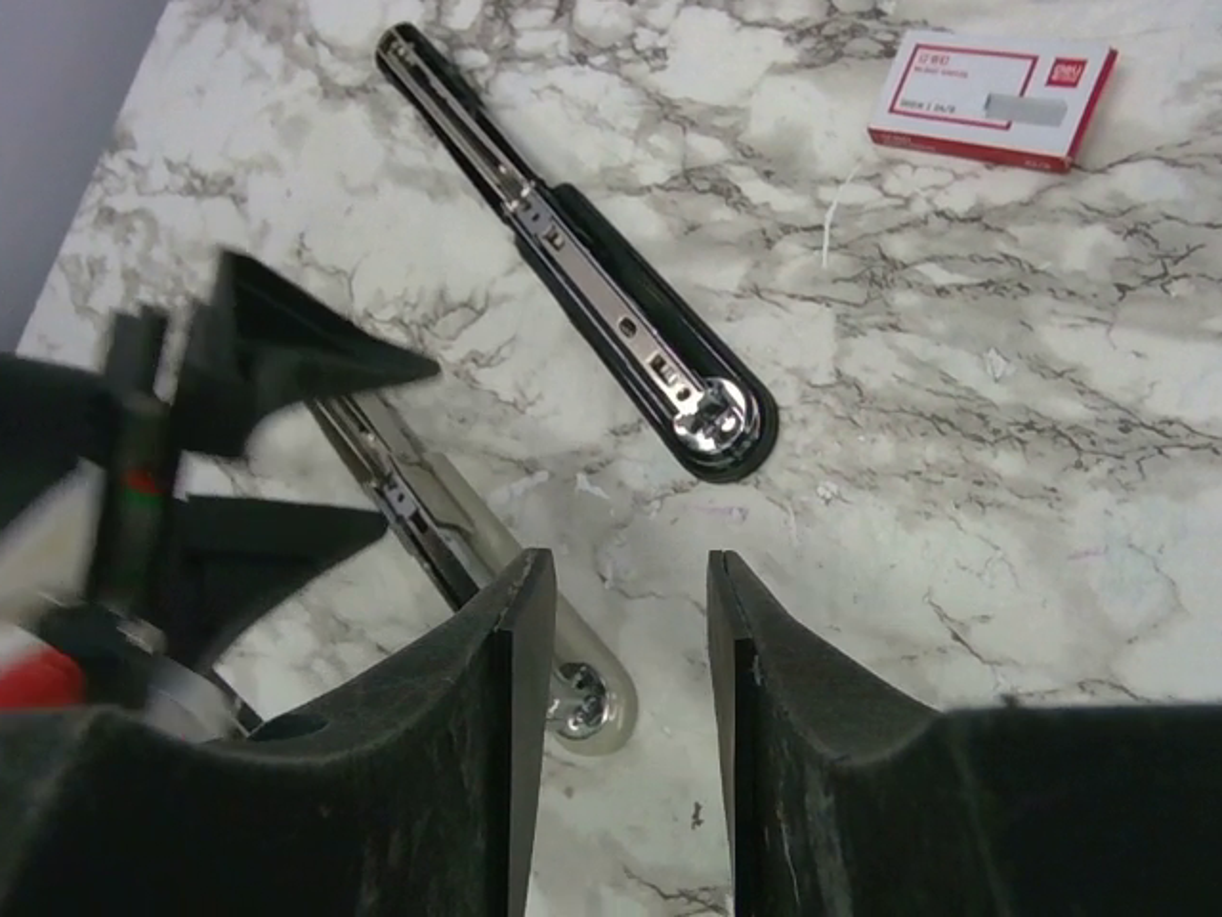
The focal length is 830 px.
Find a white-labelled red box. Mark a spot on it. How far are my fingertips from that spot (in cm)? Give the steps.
Where the fingertips would meet: pixel (634, 569), depth ≈ 14.9 cm
White-labelled red box: pixel (988, 100), depth ≈ 27.5 cm
Ahead = object depth − fingertip depth = 27.5 − 14.9 = 12.6 cm
Right of the fingertips ≈ 11.4 cm
Down from the fingertips ≈ -14.0 cm
Straight-line distance = √(ahead² + right² + down²) = √(12.6² + 11.4² + (-14.0)²) = 22.0 cm
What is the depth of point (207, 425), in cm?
20.4
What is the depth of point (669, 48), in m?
0.355
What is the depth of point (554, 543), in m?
0.336
